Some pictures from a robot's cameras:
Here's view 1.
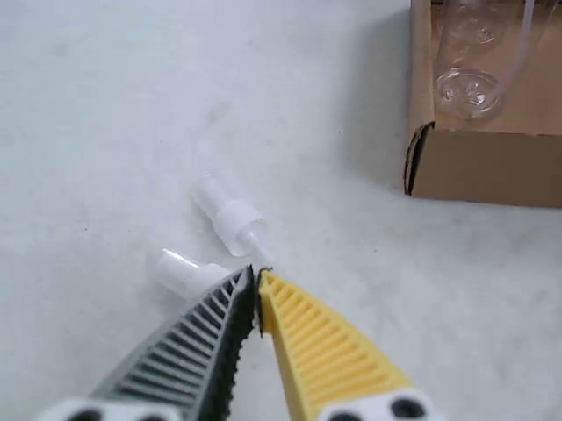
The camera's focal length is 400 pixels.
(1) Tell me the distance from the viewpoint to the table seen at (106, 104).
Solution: Approximately 267 millimeters
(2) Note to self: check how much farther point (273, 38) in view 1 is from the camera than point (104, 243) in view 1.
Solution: Approximately 67 millimeters
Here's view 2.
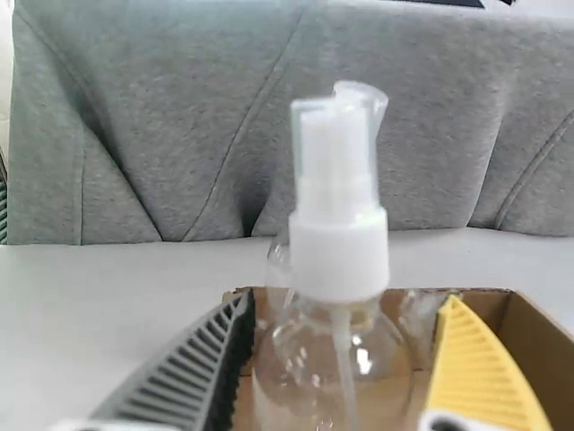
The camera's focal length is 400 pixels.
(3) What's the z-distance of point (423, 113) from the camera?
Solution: Approximately 378 millimeters
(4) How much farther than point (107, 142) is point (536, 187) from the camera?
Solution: Approximately 72 millimeters
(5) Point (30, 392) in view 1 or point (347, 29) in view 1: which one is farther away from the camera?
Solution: Point (347, 29) in view 1
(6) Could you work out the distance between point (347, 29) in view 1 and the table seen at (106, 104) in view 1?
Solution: Approximately 170 millimeters
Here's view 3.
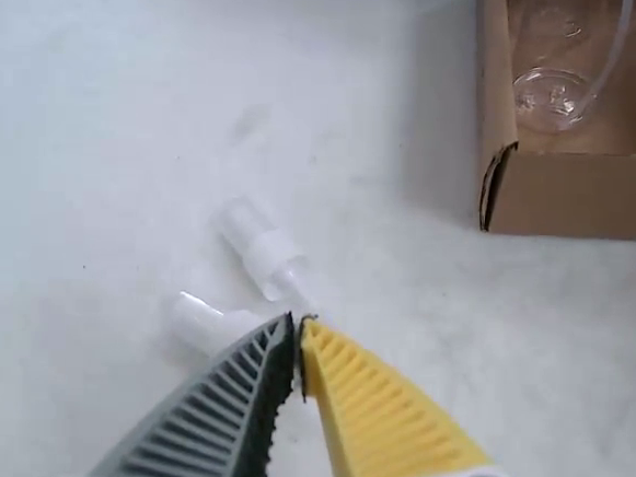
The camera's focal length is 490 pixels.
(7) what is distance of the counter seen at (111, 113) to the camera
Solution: Approximately 272 millimeters
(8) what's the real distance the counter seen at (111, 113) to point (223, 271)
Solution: Approximately 127 millimeters
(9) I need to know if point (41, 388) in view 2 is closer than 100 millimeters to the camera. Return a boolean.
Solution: False
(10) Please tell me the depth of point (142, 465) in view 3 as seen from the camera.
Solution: Approximately 81 millimeters
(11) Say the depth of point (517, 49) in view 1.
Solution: Approximately 237 millimeters
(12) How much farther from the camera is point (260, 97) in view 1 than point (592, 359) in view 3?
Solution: 85 millimeters
